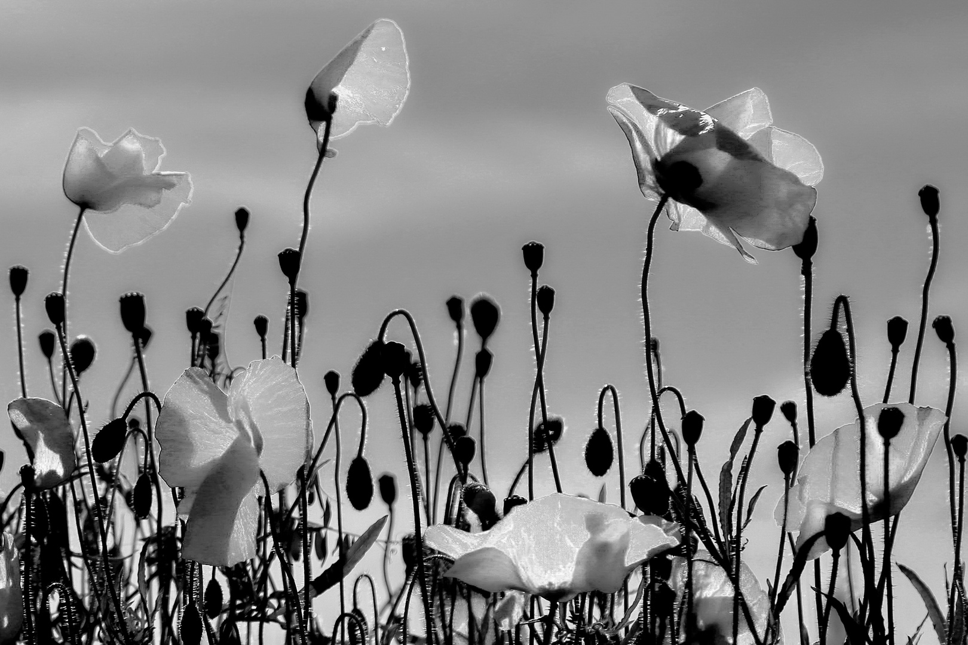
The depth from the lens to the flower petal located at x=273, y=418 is 47.4 centimeters.
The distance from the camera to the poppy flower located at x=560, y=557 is 44.8 centimeters.
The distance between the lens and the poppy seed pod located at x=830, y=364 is 50.3 centimeters.
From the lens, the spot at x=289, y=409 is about 47.2 centimeters away.
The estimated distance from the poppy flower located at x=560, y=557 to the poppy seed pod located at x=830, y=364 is 11.3 centimeters.
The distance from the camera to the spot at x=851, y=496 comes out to 48.9 centimeters.
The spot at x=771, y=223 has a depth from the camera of 47.2 centimeters.
